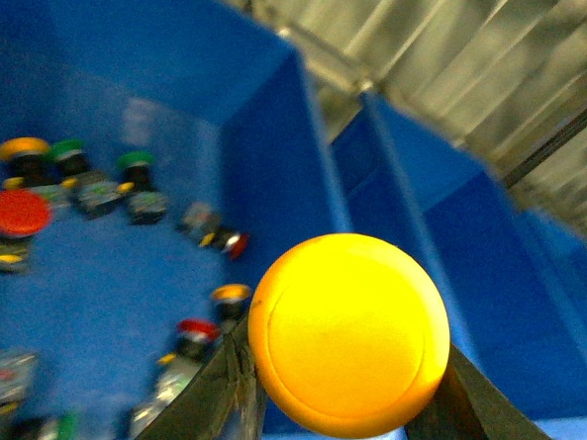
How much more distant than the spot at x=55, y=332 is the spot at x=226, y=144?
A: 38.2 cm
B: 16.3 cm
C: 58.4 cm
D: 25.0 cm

D

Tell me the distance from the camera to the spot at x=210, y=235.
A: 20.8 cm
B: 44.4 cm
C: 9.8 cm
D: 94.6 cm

B

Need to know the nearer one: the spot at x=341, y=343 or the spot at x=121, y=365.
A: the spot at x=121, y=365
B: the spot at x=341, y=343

B

